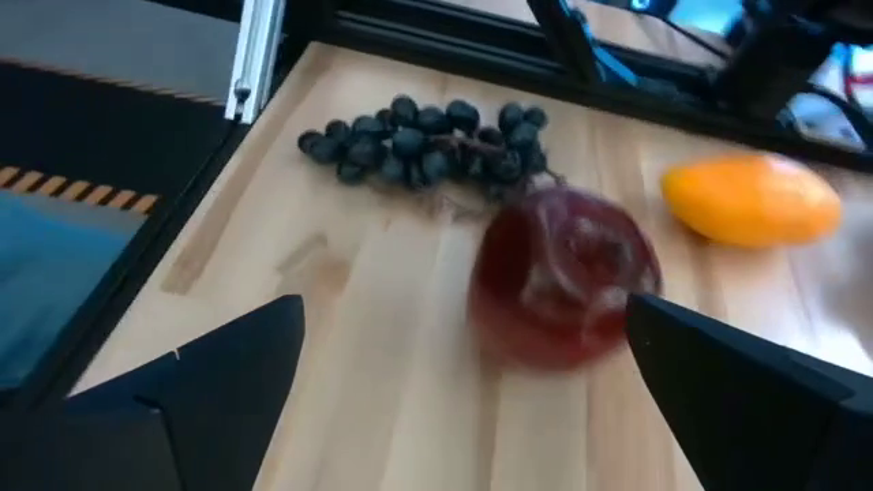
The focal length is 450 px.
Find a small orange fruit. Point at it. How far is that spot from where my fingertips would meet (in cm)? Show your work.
Where the fingertips would meet: at (475, 324), depth ≈ 10.9 cm
Small orange fruit: at (750, 198), depth ≈ 26.0 cm
Forward = object depth - fingertip depth = 26.0 - 10.9 = 15.1 cm
Right of the fingertips ≈ 17.8 cm
Down from the fingertips ≈ -4.8 cm
Straight-line distance = sqrt(forward^2 + right^2 + down^2) = sqrt(15.1^2 + 17.8^2 + (-4.8)^2) = 23.8 cm
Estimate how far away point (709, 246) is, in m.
0.279
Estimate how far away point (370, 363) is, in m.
0.208
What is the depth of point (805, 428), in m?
0.063
